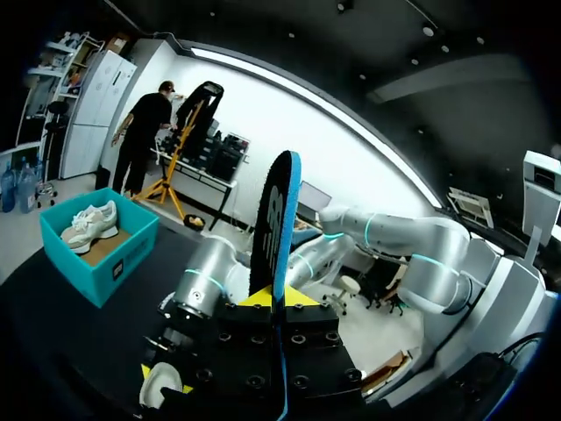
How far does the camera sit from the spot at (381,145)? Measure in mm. 2770 mm.
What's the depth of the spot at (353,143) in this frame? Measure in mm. Roughly 2994 mm from the viewpoint.
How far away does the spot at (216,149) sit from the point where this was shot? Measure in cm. It's 239.5 cm away.
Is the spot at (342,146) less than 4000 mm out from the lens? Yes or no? Yes.
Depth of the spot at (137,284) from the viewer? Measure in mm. It's roughly 409 mm from the lens.
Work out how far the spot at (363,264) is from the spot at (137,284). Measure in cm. It comes to 410.0 cm.
